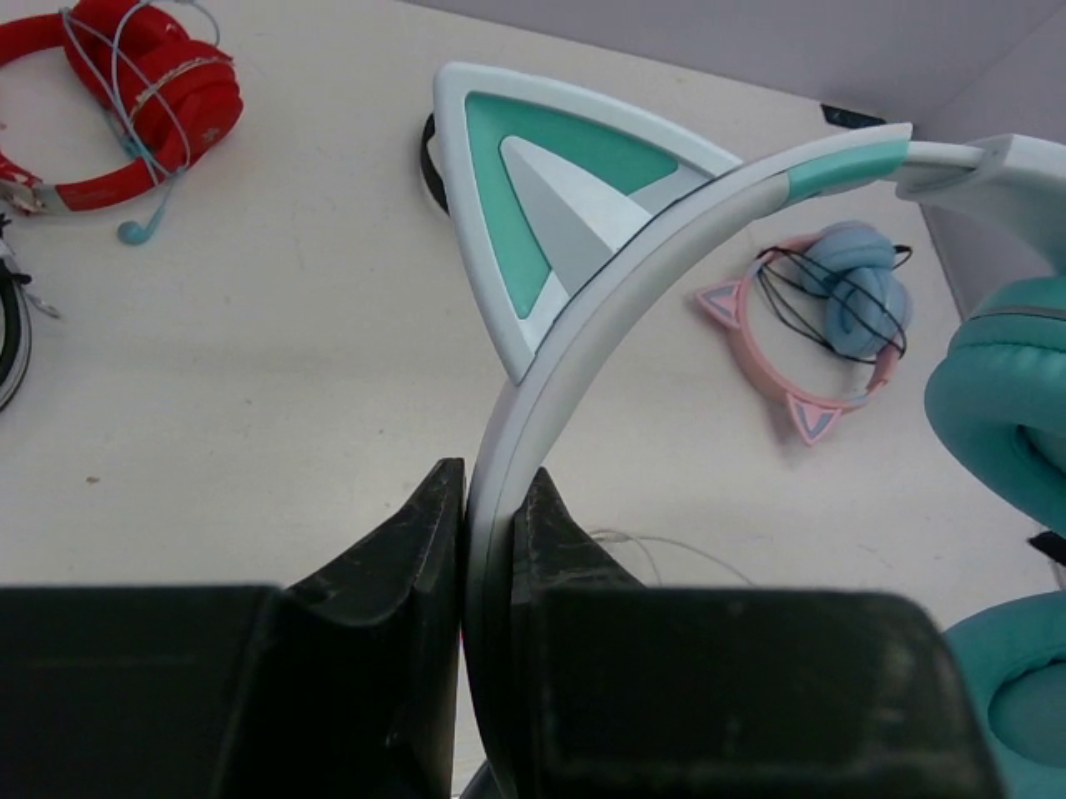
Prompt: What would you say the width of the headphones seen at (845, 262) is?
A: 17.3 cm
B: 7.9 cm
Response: A: 17.3 cm

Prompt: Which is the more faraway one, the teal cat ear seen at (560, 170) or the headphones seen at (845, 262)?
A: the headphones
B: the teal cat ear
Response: A: the headphones

